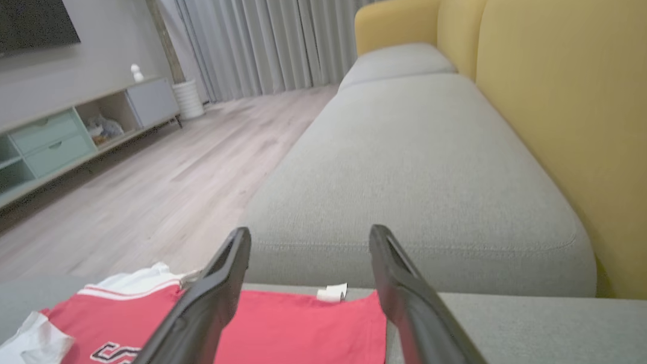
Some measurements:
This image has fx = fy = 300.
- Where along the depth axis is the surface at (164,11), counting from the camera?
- About 124 in
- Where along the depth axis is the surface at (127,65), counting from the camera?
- About 105 in
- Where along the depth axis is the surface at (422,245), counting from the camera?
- About 16 in
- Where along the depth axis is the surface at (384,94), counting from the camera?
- About 42 in
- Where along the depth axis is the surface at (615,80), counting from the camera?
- About 17 in
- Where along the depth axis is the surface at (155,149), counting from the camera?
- About 94 in
